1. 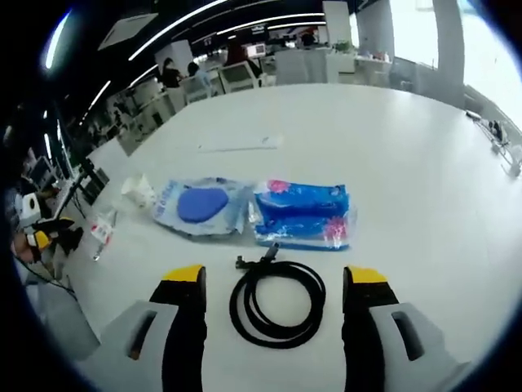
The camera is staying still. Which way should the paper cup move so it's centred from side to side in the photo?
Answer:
right
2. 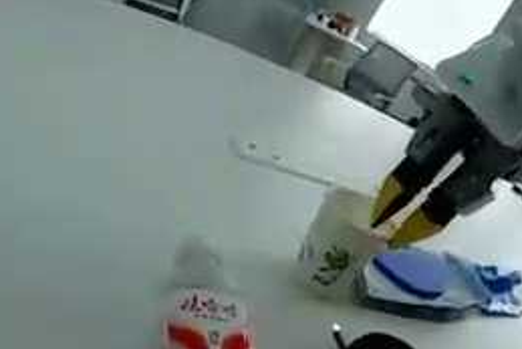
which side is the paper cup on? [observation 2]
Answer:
right
